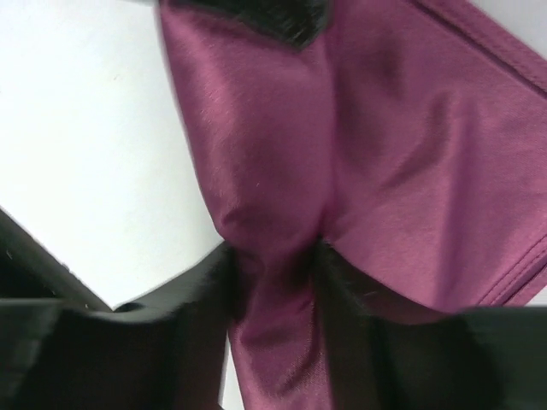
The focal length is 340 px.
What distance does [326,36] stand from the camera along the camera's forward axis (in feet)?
0.401

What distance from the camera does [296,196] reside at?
4.87 inches

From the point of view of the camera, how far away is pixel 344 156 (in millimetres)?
144

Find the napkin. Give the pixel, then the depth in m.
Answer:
[410,154], 0.142 m

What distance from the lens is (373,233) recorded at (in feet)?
0.511

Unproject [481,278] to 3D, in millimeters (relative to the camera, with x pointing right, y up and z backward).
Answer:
(101, -38, -162)

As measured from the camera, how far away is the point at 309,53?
11.6 centimetres

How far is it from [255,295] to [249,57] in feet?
0.281

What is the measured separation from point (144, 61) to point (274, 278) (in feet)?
0.327

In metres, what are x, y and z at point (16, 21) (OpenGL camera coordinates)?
(-0.099, 0.069, -0.131)

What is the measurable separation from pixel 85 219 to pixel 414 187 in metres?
0.151

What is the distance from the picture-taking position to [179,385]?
0.222 ft

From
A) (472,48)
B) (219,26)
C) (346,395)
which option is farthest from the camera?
(472,48)

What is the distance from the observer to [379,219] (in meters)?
0.153

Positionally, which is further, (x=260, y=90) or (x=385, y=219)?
(x=385, y=219)

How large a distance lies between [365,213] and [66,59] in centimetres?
14.0

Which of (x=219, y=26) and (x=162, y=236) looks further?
(x=162, y=236)

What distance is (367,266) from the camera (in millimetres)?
161
